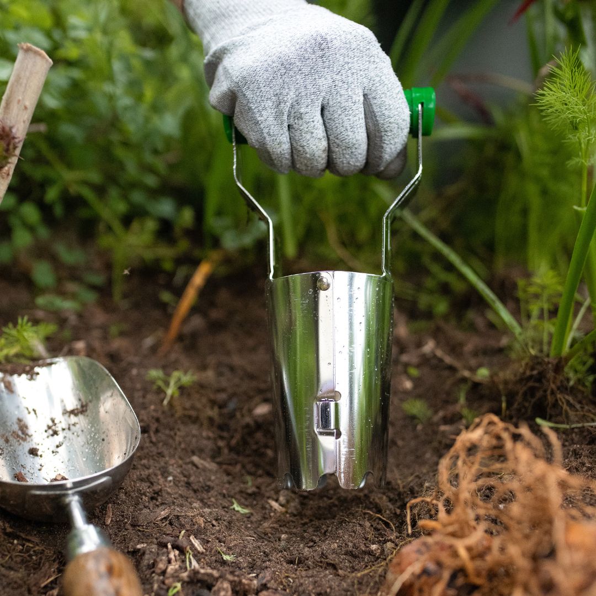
> Please, the length of the green plastic handle at (411, 99)? Answer in a sentence.
I'd say 0.12 metres.
> From this photo, how wide is the metal latch? Tell me briefly.
Looks like 0.01 metres.
> How far away from the viewer does the metal latch sit? Tell me briefly.
About 0.43 metres.
> How long do you think the metal latch is? Answer in a sentence.
I make the metal latch about 0.02 metres.
